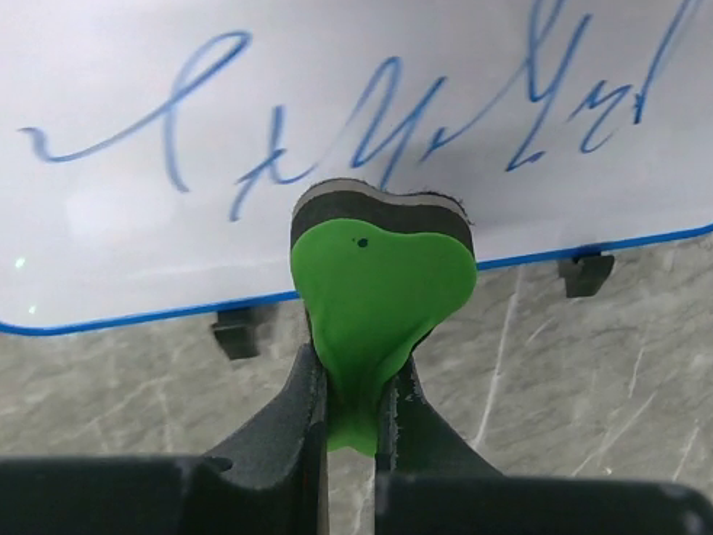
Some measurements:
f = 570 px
How far apart, point to point, are pixel (357, 192) and pixel (549, 19)? (in centimeters) Reply in plain English.
Answer:
The distance separating pixel (357, 192) and pixel (549, 19) is roughly 6.3 centimeters.
Which one is more in the foreground, pixel (648, 297) or pixel (148, 313)? Reply in plain English.
Answer:
Measured from the camera, the closer of pixel (648, 297) and pixel (148, 313) is pixel (148, 313).
Which of pixel (604, 441) and pixel (357, 192) is at the front, depth-wise? Reply in plain English.
Answer:
In this photo, of pixel (604, 441) and pixel (357, 192), the one closer to the camera is pixel (357, 192).
Is the separation between pixel (549, 19) and the camera under 30 centimeters?
Answer:
Yes.
